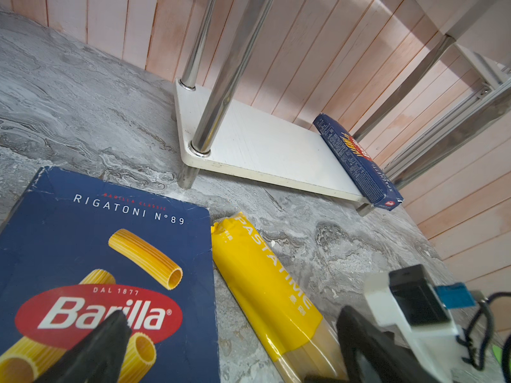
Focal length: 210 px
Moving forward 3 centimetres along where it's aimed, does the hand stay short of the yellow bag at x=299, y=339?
Yes.

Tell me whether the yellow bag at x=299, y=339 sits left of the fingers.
No.

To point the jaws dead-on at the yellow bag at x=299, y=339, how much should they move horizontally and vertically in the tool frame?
Right 6.8 centimetres / down 12.6 centimetres.

